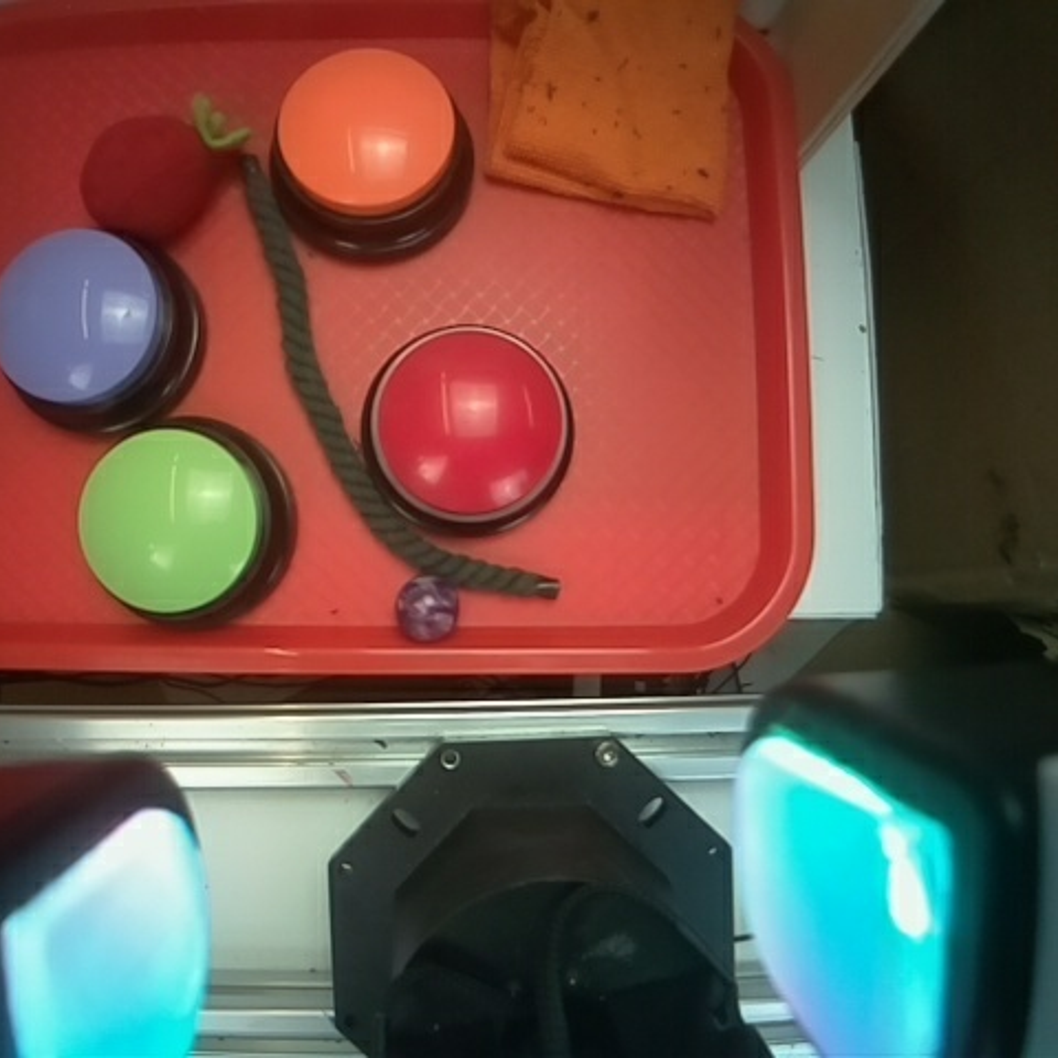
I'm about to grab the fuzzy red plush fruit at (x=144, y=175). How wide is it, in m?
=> roughly 0.05 metres
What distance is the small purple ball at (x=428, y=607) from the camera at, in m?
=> roughly 0.28 metres
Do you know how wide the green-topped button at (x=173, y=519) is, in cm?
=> roughly 8 centimetres
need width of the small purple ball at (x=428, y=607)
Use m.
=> roughly 0.02 metres
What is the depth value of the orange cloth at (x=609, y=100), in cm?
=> roughly 29 centimetres
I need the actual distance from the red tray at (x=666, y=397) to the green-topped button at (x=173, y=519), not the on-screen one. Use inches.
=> roughly 8 inches
